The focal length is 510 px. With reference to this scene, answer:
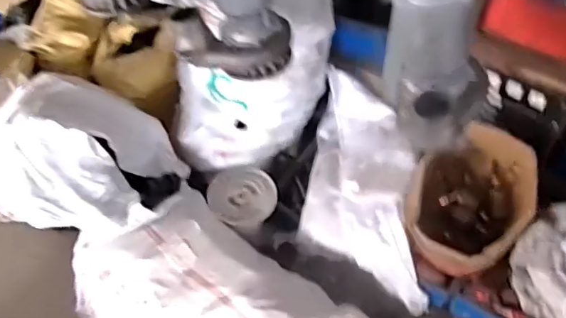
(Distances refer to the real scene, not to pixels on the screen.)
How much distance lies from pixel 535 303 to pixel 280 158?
0.835 m

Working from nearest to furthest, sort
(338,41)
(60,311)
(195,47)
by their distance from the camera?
(195,47) < (338,41) < (60,311)

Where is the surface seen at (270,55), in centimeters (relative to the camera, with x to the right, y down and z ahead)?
(-2.7, -22.4, 111.4)

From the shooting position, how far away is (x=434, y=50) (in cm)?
87.1

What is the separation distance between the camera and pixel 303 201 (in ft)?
5.203

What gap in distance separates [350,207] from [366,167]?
0.428ft

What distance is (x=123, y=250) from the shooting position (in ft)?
4.540

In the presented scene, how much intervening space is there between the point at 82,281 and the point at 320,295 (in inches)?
25.86

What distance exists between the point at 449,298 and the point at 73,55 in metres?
1.408

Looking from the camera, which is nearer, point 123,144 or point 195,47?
point 195,47

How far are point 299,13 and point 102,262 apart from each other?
0.847 meters

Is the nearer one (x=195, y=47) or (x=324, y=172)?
(x=195, y=47)

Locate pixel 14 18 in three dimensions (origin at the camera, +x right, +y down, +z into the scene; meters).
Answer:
(-0.902, -0.472, 1.750)

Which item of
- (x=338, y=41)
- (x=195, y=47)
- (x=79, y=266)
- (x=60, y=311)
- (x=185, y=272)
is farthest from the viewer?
(x=60, y=311)

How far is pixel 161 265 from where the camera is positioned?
132.7 centimetres

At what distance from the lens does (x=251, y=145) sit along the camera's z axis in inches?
60.57

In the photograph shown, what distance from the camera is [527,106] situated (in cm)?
141.4

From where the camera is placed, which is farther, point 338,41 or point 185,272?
point 338,41

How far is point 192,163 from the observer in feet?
5.493

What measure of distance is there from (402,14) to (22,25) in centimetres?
139.1

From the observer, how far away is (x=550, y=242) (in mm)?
1325

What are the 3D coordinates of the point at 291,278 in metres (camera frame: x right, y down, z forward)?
(0.022, 0.325, 1.385)

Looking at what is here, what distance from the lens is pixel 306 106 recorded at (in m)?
1.568
